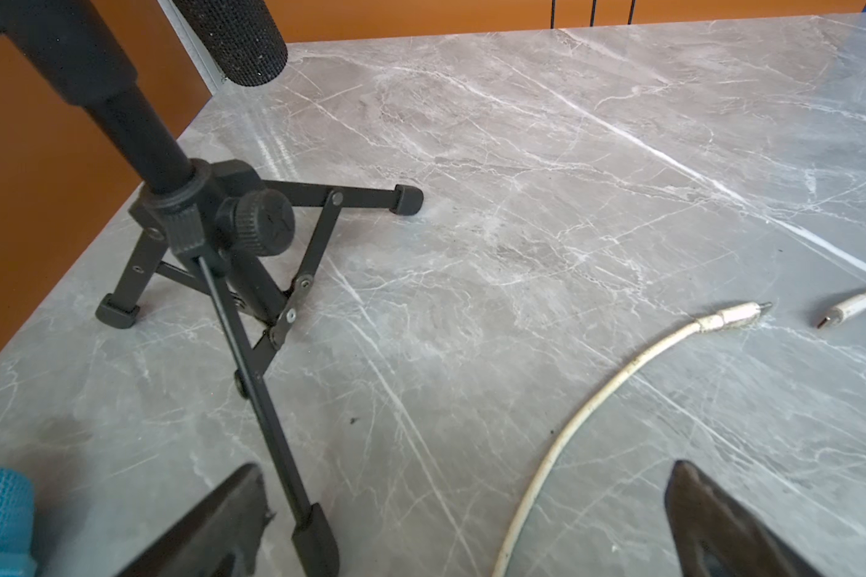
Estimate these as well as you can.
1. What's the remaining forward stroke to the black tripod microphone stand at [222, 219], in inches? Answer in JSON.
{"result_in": 2.4}
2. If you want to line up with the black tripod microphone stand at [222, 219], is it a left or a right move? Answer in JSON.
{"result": "left"}
